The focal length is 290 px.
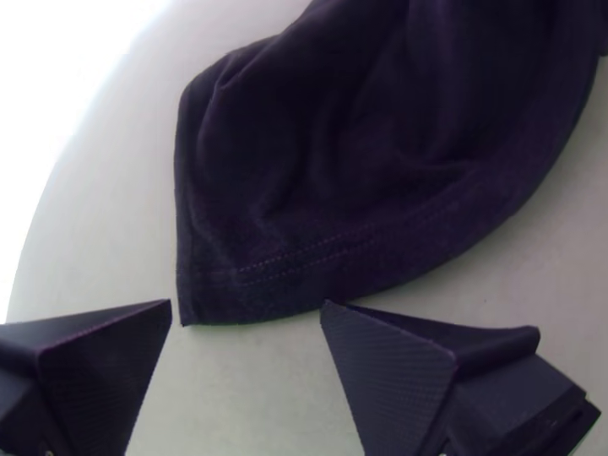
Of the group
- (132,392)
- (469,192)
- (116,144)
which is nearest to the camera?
(132,392)

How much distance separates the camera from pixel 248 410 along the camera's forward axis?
0.119m

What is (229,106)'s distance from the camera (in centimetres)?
11.6

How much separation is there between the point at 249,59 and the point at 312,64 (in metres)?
0.031

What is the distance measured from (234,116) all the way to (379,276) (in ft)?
0.291

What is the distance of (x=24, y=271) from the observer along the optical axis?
21.9cm

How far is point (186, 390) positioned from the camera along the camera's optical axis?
0.130m

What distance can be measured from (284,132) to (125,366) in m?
0.106

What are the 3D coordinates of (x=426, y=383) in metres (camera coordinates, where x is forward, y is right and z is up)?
(0.054, 0.029, -0.033)

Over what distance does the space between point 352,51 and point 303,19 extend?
28 millimetres

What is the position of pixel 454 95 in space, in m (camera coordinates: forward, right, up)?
(0.108, 0.070, 0.058)

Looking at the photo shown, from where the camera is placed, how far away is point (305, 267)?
112 millimetres

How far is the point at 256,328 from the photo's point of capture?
12.8cm

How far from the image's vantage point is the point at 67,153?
0.228 m

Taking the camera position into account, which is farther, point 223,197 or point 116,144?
point 116,144

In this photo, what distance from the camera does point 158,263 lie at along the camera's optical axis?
154 millimetres

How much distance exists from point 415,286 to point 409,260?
12 millimetres

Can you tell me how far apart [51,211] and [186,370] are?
0.235 metres

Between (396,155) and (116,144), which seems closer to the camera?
(396,155)

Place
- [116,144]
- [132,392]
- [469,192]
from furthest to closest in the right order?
1. [116,144]
2. [469,192]
3. [132,392]

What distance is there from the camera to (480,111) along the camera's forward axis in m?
0.105

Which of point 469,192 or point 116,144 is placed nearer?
point 469,192

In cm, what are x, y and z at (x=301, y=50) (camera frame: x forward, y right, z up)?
(10.9, 0.3, 7.6)
